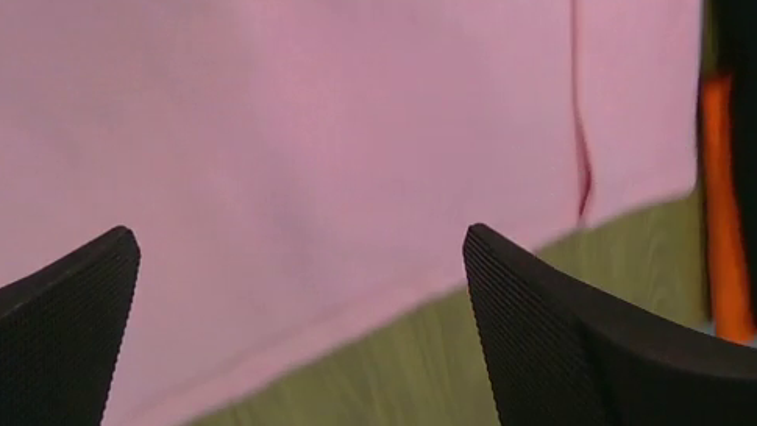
- Quick sanity check: is the pink cloth at pixel (294,28) closer than 0.3 metres to the end effector tips? (Y/N)
- Y
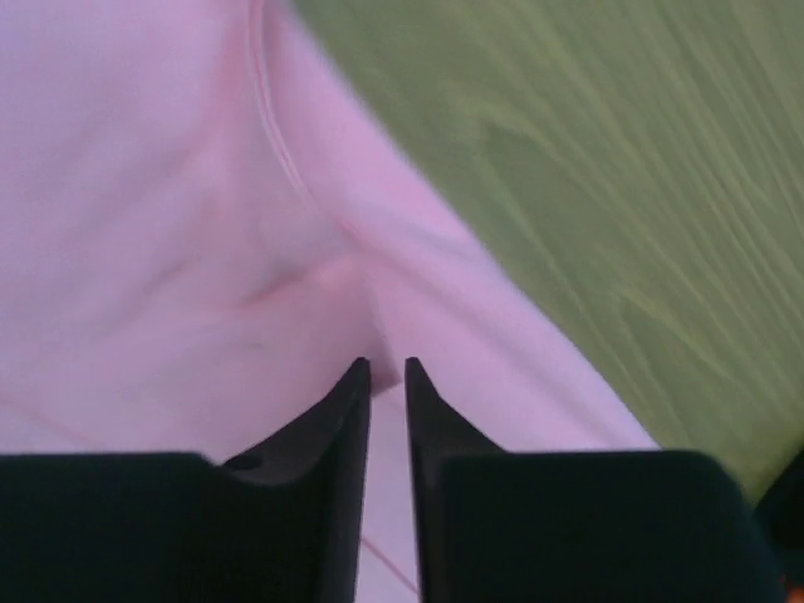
- Quick sanity check: is the pink cloth at pixel (219,235) closer than 0.1 metres to the end effector tips? (Y/N)
- Y
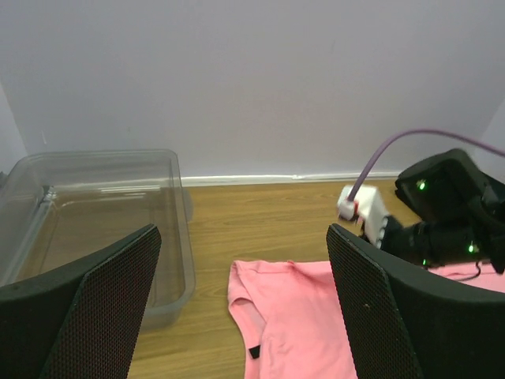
- Quick sanity check: is the pink t-shirt at pixel (285,307) closer than 0.6 metres to the end effector tips? (Y/N)
- Y
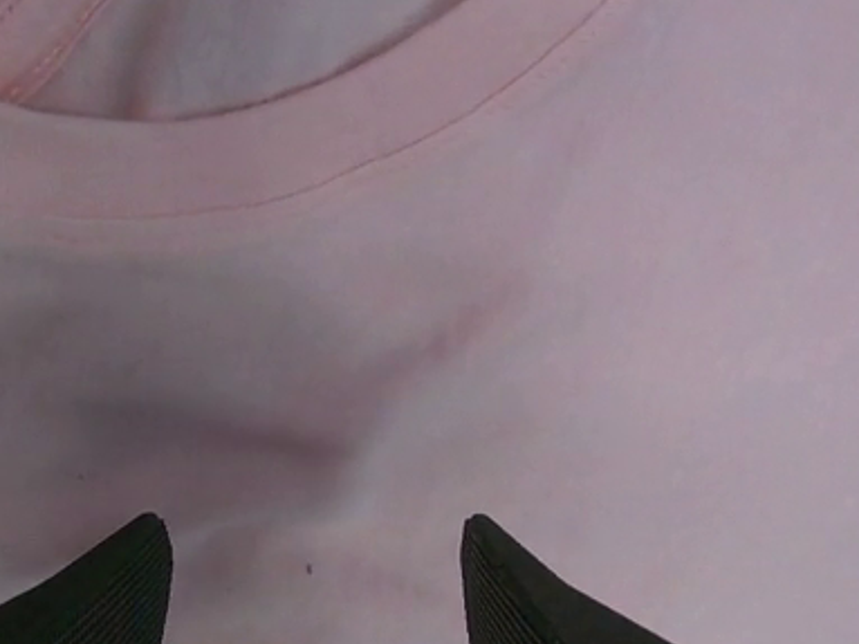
- Quick sanity check: is the pink t-shirt at pixel (602,214) closer than 0.04 metres to the end effector tips? (Y/N)
- N
